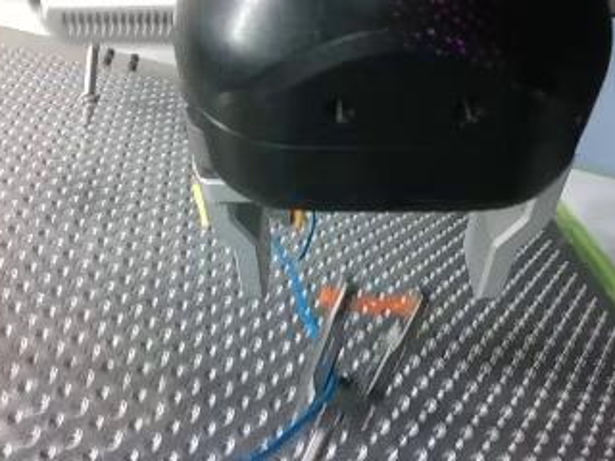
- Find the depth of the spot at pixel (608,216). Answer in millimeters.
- 788 millimeters
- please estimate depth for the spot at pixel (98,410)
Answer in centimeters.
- 32.3 centimeters
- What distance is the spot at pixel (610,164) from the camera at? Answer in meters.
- 1.115 meters
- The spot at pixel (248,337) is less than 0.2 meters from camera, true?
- no
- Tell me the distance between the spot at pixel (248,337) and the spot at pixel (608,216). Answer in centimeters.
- 60.1 centimeters
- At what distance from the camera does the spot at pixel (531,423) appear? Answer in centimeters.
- 40.6 centimeters
